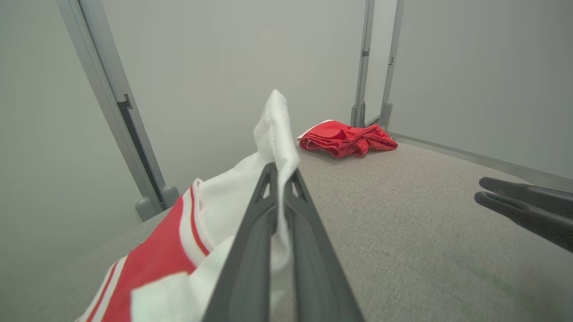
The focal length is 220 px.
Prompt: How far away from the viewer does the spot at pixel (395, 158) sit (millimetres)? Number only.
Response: 425

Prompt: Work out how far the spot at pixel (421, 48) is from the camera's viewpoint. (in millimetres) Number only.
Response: 888

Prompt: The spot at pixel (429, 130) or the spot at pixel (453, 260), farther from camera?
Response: spot at pixel (429, 130)

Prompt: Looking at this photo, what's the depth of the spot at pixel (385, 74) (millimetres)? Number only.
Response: 1111

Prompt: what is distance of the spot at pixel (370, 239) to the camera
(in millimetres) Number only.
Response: 259

